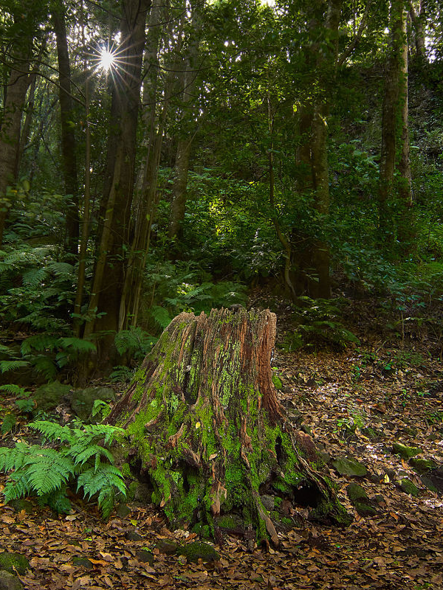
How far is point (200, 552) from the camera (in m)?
2.604
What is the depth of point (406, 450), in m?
4.355
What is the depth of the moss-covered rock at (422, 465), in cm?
413.3
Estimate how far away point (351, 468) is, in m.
3.911
